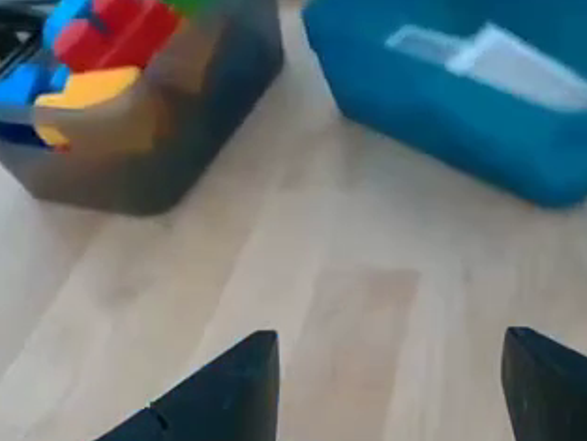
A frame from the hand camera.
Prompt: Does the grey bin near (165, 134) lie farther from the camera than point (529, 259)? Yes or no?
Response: Yes

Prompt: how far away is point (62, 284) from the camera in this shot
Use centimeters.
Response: 33.6

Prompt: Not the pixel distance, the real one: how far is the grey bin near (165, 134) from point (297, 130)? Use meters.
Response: 0.087

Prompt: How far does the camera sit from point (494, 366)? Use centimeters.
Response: 24.1

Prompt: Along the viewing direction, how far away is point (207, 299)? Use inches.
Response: 12.0

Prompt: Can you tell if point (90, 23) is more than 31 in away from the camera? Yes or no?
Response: No

